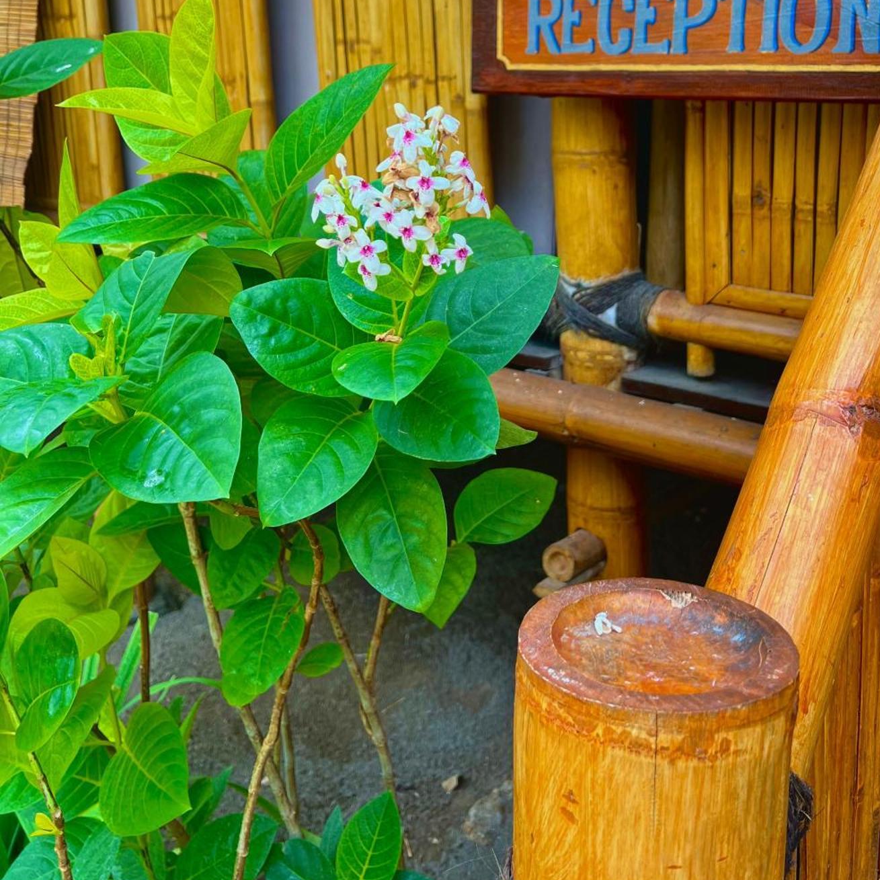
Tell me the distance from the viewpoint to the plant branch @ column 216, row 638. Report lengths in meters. Close to 1.55 meters.
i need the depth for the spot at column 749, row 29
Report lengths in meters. Maybe 1.90 meters.
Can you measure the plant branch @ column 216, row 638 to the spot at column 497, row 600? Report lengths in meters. Looks like 1.30 meters.
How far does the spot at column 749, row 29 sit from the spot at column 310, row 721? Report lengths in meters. The distance is about 1.31 meters.
